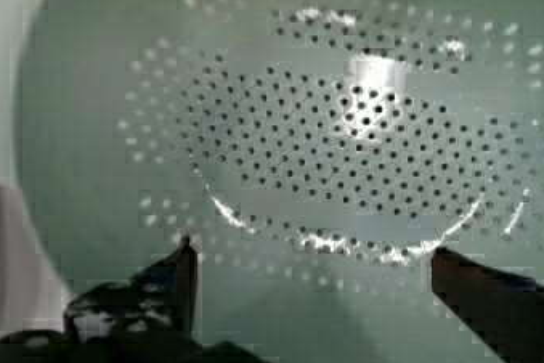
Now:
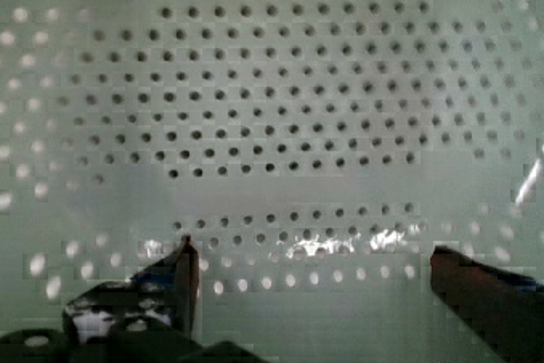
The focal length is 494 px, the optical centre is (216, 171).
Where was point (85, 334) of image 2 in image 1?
on the gripper
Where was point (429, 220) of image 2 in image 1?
out of view
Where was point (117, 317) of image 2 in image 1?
on the gripper
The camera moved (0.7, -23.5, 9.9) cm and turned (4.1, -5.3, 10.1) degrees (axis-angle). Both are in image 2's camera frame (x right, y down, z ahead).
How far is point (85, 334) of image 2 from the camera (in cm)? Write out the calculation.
In image 1: it moves with the camera, so can't triangulate
Estimated depth ≈ 10.6 cm
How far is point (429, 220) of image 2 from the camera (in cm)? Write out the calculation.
In image 1: out of view, so can't triangulate
Estimated depth ≈ 18.4 cm
